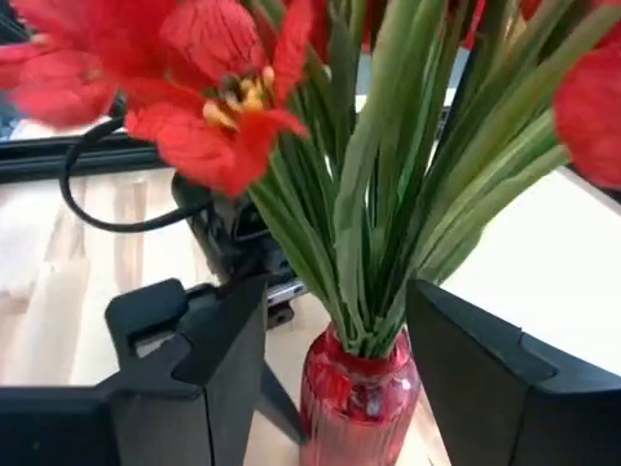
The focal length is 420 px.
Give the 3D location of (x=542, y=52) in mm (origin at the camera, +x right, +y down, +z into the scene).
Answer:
(49, -38, 88)

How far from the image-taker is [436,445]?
26.8 cm

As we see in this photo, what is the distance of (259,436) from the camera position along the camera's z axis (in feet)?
0.879

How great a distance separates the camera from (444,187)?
109mm

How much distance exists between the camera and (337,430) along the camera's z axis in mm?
167

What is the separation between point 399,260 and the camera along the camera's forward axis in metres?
0.125

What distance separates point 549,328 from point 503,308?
37 mm

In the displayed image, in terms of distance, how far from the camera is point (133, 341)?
19.9 centimetres

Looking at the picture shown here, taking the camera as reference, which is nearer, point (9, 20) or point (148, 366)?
point (148, 366)

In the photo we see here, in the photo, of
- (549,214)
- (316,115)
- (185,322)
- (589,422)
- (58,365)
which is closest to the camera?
(589,422)

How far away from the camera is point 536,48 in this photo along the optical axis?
86 mm

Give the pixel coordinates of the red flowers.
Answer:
(186,109)

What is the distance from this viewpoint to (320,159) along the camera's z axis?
114 mm

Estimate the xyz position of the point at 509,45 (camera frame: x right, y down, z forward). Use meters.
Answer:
(0.043, -0.041, 0.090)

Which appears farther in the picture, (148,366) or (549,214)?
(549,214)

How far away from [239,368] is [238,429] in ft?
0.039

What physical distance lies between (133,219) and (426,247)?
386 millimetres

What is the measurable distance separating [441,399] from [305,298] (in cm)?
27.9
